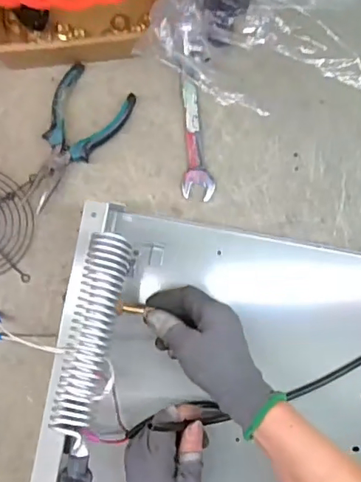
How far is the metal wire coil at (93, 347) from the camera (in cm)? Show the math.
Endpoints: (115, 233), (64, 436)
Actual size ≈ 15.6 cm
Apparent size = √((115 - 64)² + (436 - 233)²) = 209 px
Focal length ≈ 510 px
Distance from the camera = focal length · actual size / apparent size = 510 · 15.6 / 209 = 38.1 cm
